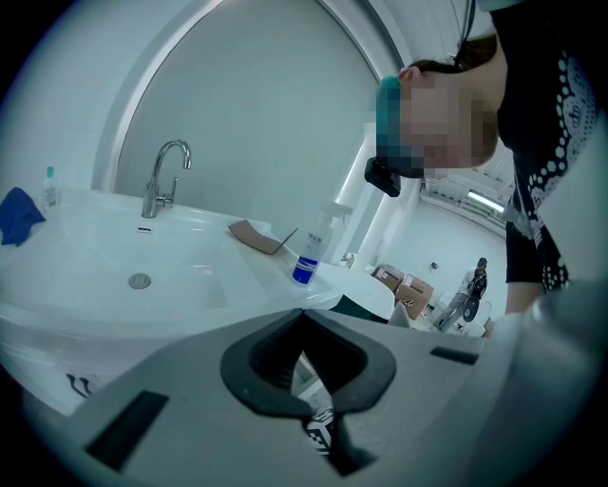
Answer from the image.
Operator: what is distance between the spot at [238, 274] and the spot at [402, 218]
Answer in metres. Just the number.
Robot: 3.294
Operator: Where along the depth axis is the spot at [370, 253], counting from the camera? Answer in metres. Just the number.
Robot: 2.122
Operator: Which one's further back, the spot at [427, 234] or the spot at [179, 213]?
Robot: spot at [427, 234]
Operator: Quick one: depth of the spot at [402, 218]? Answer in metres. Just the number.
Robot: 2.651
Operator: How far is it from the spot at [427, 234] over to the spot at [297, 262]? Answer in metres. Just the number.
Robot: 4.423
